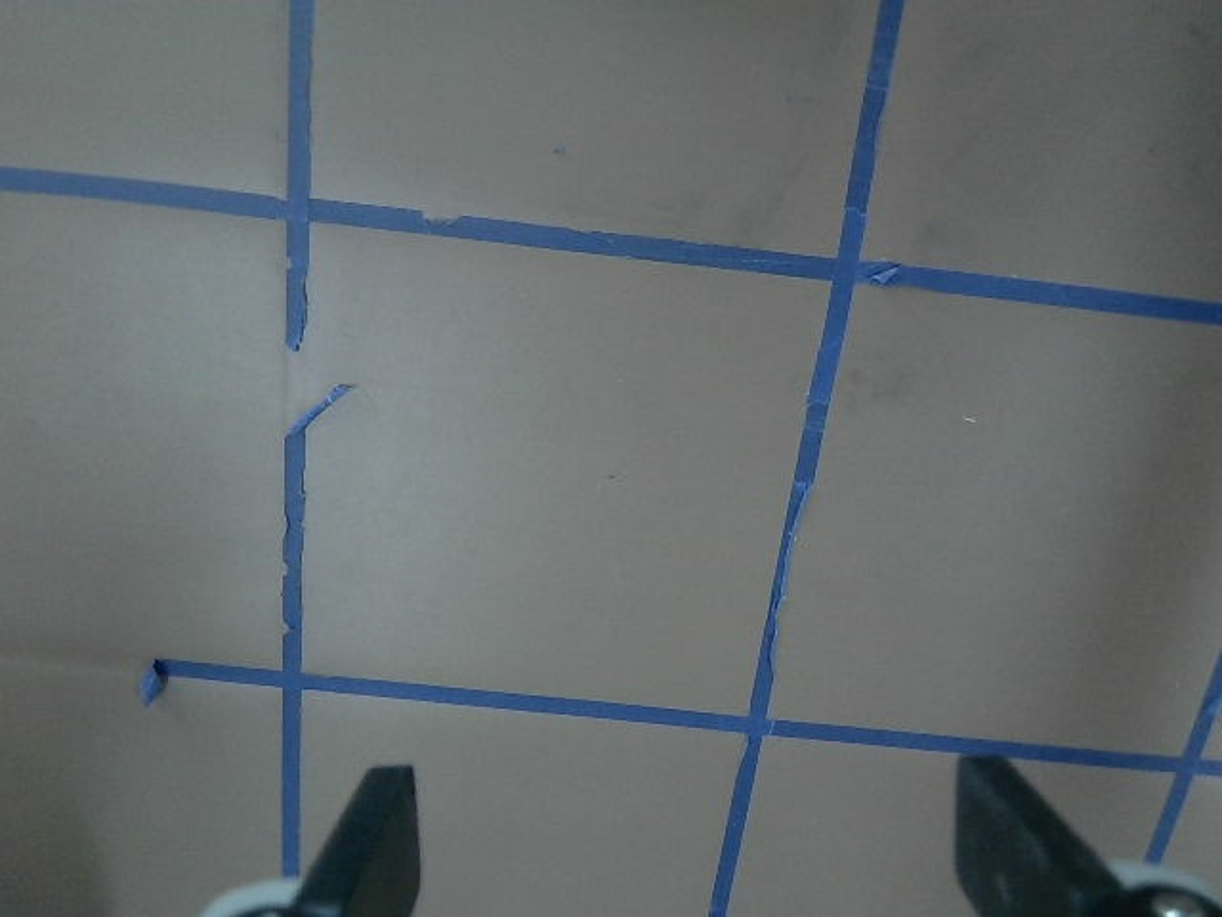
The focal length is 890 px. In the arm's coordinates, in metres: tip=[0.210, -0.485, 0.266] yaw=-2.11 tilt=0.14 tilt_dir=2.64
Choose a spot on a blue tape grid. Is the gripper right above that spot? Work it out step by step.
Blue tape grid: pixel (298, 211)
Spot straight below the gripper: (640, 449)
Offset right in the image ≈ -0.146 m
Offset up in the image ≈ 0.112 m
Image right, in the arm's axes = (cos(yaw), sin(yaw)) = (cos(-2.11), sin(-2.11)) = (-0.513, -0.858)
Image up, in the arm's axes = (-sin(yaw), cos(yaw)) = (0.858, -0.513)
Move = offset right × image right + offset up × image up = -0.146 × (-0.513, -0.858) + 0.112 × (0.858, -0.513) = (0.171, 0.068) m
Target = tip + move = (0.210, -0.485) + (0.171, 0.068) = (0.381, -0.417) m
Length of the move = √(0.171² + 0.068²) = 0.184 m
Lined up (within 0.02 m)? 0.184 ≥ 0.02, so no
